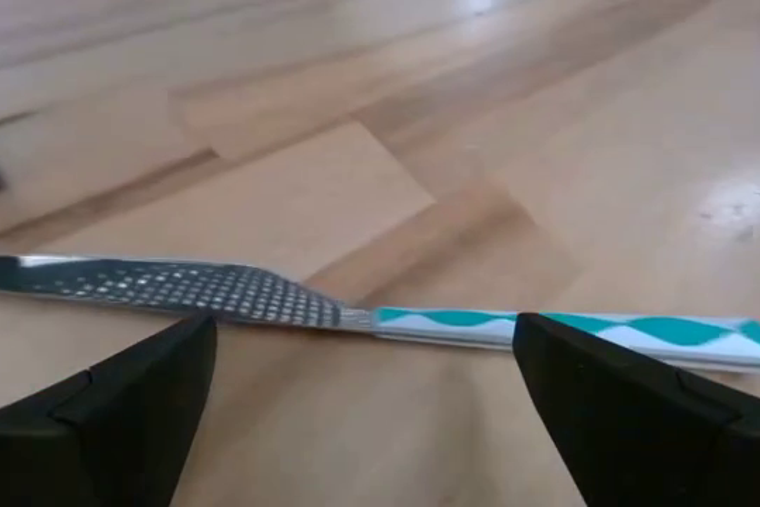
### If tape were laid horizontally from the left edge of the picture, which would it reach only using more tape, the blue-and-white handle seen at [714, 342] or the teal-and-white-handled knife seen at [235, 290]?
the blue-and-white handle

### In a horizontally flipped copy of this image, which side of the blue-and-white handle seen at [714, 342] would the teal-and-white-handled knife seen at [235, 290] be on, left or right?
right

